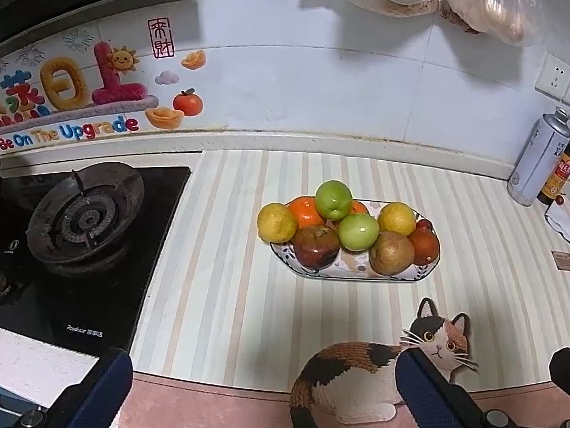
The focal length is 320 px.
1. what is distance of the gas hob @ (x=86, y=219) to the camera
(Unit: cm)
54.0 cm
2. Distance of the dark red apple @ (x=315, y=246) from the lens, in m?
0.434 m
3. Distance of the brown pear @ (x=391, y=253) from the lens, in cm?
41.5 cm
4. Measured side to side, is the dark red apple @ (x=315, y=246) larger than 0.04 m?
yes
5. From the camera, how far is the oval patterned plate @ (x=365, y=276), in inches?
18.0 in
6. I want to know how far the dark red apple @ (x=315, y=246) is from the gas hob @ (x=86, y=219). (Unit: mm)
420 mm
